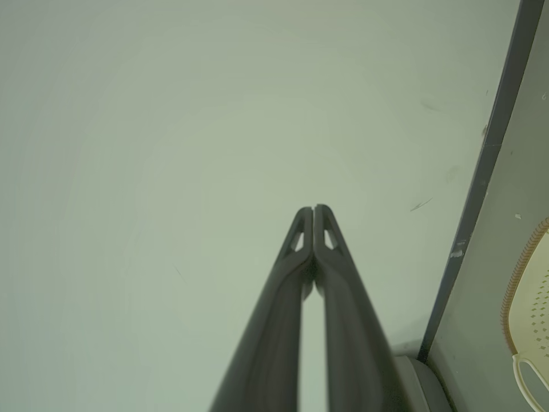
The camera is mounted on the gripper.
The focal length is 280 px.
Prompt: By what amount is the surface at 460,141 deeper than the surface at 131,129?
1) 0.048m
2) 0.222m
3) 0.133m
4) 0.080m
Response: 4

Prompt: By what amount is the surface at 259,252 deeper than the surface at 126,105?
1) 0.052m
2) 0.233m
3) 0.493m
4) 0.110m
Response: 2

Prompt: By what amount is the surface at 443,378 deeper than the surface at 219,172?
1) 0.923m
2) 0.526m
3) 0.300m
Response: 3

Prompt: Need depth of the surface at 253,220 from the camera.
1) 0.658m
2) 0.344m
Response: 1

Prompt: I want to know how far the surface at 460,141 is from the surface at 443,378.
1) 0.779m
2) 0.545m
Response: 1

